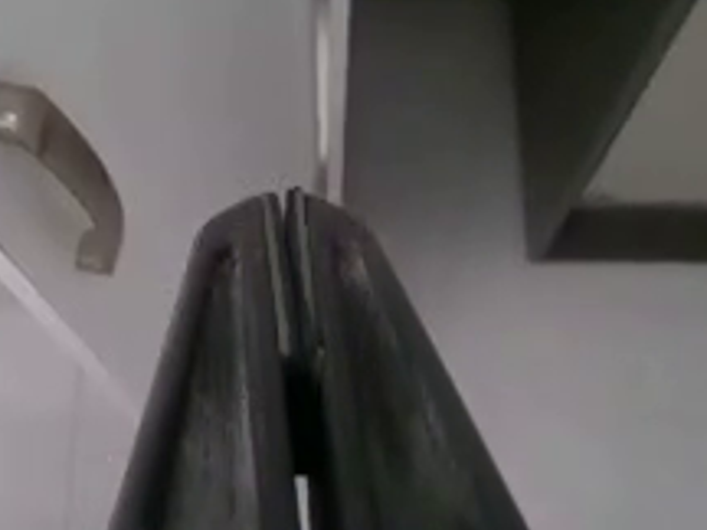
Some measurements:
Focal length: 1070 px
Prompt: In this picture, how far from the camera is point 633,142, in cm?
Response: Approximately 78.5cm.

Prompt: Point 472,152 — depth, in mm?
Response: 1091mm.

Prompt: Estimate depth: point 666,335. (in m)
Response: The depth is 1.045m.

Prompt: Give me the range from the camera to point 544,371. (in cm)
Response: Approximately 103.2cm.

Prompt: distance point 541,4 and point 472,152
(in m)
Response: 0.165m

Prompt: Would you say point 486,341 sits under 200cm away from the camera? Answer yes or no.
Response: yes

